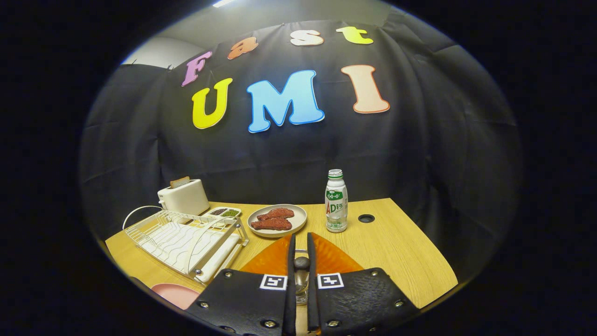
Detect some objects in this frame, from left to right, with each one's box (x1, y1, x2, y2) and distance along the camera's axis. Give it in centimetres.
1. white toaster: [157, 179, 210, 215]; 52.0 cm
2. yellow letter: [192, 78, 233, 129]; 66.9 cm
3. divided condiment tray: [201, 206, 242, 219]; 56.2 cm
4. white round plate: [247, 204, 307, 238]; 48.8 cm
5. blue letter: [247, 70, 325, 133]; 57.2 cm
6. fried chicken piece: [250, 217, 292, 231]; 45.8 cm
7. fried chicken piece: [257, 208, 294, 221]; 52.9 cm
8. white plastic bottle: [325, 169, 348, 232]; 37.4 cm
9. orange letter: [341, 65, 390, 113]; 53.2 cm

